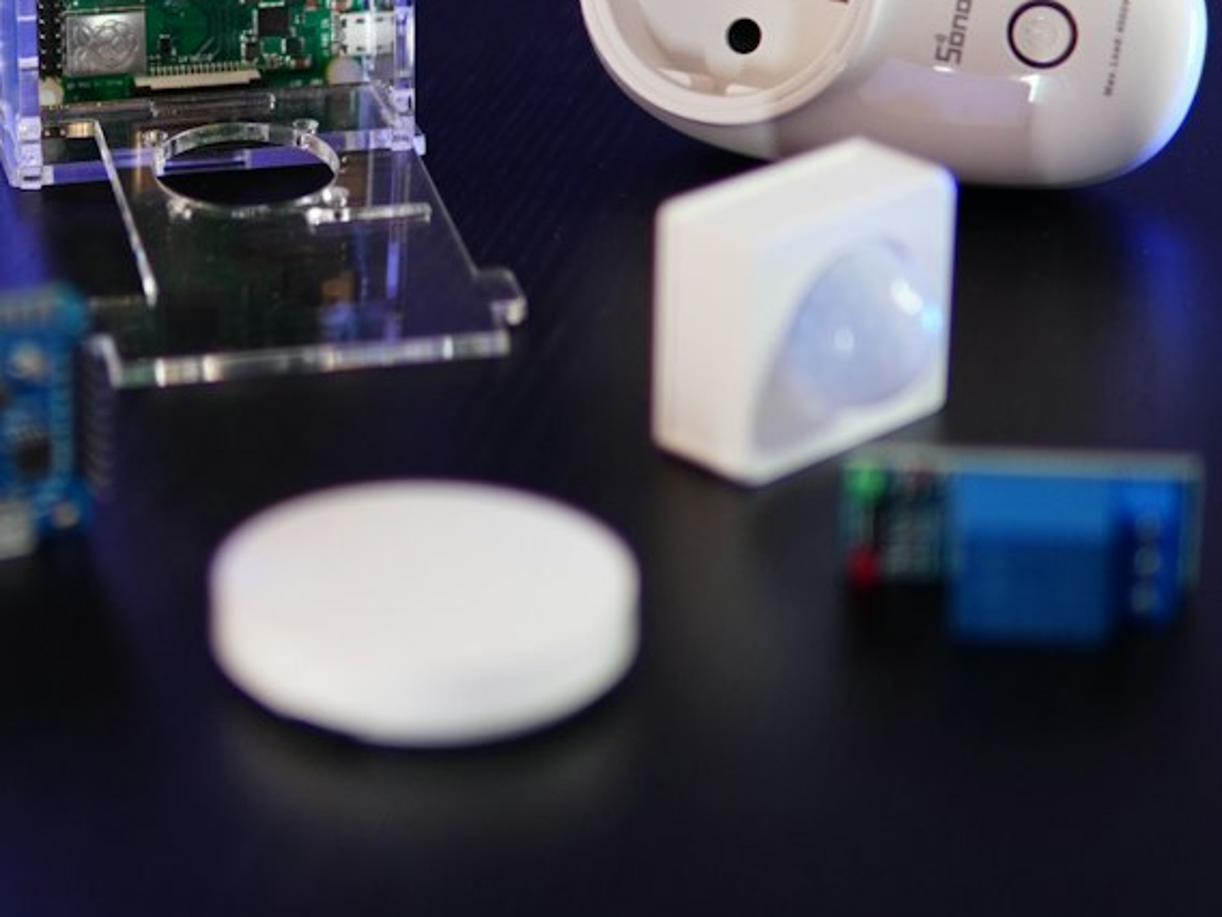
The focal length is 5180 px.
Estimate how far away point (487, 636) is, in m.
0.645
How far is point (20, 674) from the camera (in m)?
0.665
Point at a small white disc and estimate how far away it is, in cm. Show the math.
Pixel: (422, 612)
Edges: (214, 608), (635, 614)
Span in pixels = √((635 - 214)² + (614 - 608)²) = 421 px
Real span ≈ 5.3 cm
Distance from the camera = focal length · real span / span in pixels = 5180 · 5.3 / 421 = 65.2 cm
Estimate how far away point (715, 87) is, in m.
0.788
